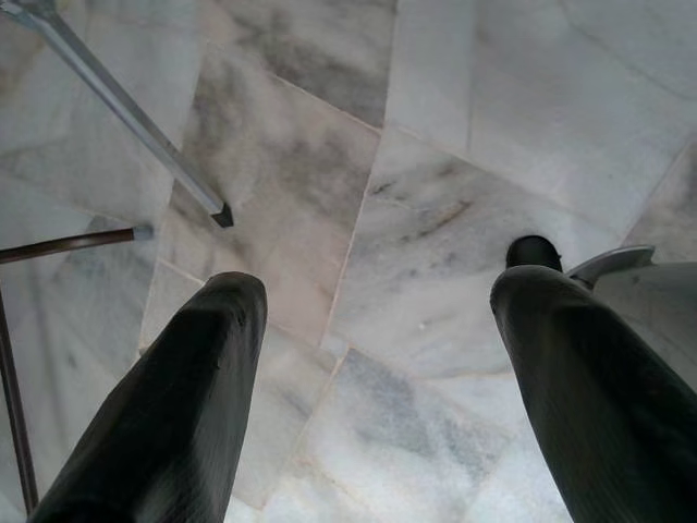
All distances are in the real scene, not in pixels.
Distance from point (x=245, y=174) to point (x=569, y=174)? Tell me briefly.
I'd say 46.6 centimeters.
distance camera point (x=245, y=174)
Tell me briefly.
Point (x=245, y=174) sits about 68.8 centimeters away.
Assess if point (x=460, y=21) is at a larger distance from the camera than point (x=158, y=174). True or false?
False
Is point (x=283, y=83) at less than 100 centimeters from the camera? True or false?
True
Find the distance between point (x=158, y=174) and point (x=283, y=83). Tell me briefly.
About 26.2 centimeters.
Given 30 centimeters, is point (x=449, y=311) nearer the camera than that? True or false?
False
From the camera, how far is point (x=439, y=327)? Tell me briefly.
Point (x=439, y=327) sits about 64.1 centimeters away.
